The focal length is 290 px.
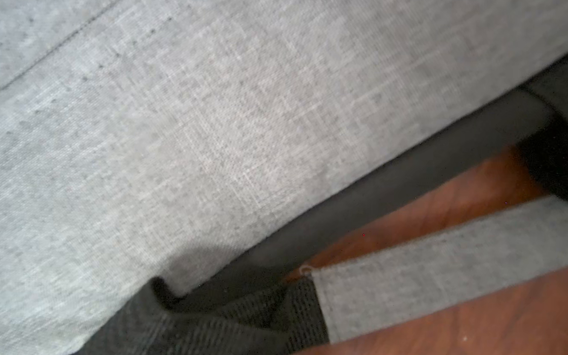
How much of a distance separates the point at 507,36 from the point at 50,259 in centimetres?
14.6

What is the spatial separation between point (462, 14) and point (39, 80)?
0.396 feet

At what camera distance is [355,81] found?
82 millimetres

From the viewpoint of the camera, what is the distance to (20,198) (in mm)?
83

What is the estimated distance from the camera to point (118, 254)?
0.274 feet

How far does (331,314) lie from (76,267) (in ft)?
0.27

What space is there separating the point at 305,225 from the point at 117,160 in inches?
2.30

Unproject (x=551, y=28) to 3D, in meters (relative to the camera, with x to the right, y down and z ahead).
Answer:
(0.068, -0.035, 0.082)

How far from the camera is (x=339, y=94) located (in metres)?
0.08

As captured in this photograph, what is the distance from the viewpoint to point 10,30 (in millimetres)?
81

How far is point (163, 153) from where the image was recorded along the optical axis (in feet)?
0.27

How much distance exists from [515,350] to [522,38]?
9.3 cm

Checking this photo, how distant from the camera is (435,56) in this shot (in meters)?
0.08

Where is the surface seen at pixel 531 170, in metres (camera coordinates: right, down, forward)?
(0.075, -0.002, 0.095)

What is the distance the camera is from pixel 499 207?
10.0cm

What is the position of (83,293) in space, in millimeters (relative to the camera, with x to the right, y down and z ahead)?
(-65, 35, 85)

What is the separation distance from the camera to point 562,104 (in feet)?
0.26

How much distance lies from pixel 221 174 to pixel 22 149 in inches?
2.48
